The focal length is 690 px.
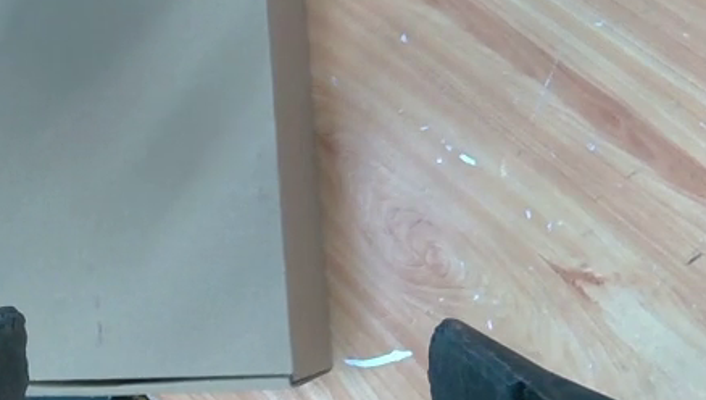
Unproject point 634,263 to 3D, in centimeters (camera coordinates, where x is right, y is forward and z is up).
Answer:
(12.2, 32.3, -2.9)

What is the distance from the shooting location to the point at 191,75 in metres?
0.319

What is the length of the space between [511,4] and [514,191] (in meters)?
0.090

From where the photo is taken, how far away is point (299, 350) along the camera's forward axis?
0.299 meters

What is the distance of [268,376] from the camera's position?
0.968ft

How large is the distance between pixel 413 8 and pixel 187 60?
118mm

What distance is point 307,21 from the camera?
0.375 m

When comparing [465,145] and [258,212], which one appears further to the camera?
[465,145]

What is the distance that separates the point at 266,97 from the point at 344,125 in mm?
65

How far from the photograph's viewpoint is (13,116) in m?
0.342

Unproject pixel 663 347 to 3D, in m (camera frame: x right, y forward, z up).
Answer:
(0.133, 0.316, -0.064)

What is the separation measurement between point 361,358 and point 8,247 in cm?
19.0

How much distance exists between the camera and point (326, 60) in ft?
1.214

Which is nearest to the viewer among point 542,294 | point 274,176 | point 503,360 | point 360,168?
point 503,360

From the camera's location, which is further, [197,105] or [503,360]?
[197,105]

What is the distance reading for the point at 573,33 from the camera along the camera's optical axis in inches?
13.44

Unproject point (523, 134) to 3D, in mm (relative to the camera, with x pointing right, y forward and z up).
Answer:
(78, 341, 30)

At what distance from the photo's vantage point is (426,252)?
0.345 metres

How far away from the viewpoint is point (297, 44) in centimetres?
35.3

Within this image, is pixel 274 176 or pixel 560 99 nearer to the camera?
pixel 274 176

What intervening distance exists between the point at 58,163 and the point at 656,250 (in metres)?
0.282

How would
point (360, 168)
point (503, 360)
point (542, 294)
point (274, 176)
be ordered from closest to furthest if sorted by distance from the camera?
point (503, 360) → point (274, 176) → point (542, 294) → point (360, 168)
